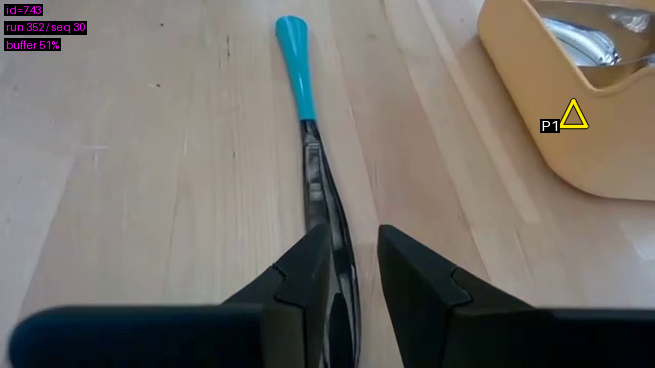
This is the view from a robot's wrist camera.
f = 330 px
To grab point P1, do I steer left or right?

Right.

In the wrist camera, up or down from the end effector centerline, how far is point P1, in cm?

Up 2.9 centimetres.

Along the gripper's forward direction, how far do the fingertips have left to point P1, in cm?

About 8.1 centimetres.

